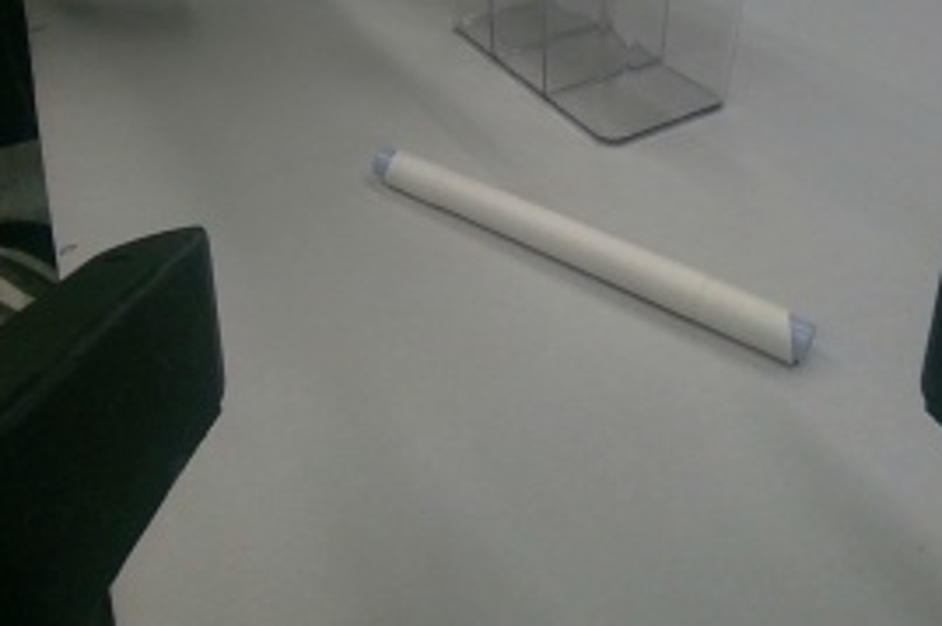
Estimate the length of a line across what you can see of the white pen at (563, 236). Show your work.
True size ~ 14.2 cm
Opposite edges: (380, 155), (805, 344)
Size in pixels = sqrt((805 - 380)**2 + (344 - 155)**2) = 465 px
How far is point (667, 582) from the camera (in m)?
0.15
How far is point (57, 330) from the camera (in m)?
0.07
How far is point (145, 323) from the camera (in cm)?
7.3
